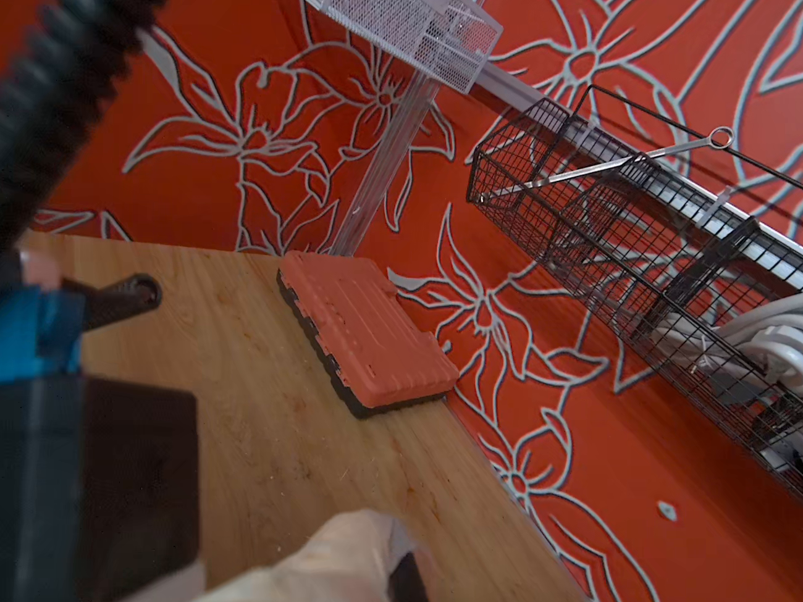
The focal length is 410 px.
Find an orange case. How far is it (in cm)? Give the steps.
Location: (387, 363)
Edge pixels: (302, 252), (413, 402)
Size in pixels = √((413 - 302)² + (402 - 252)²) = 187 px
Real size ≈ 26.8 cm
Depth = focal length · real size / size in pixels = 410 · 26.8 / 187 = 58.8 cm
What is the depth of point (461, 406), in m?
0.67
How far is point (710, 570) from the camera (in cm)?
46.6
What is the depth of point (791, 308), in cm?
27.1
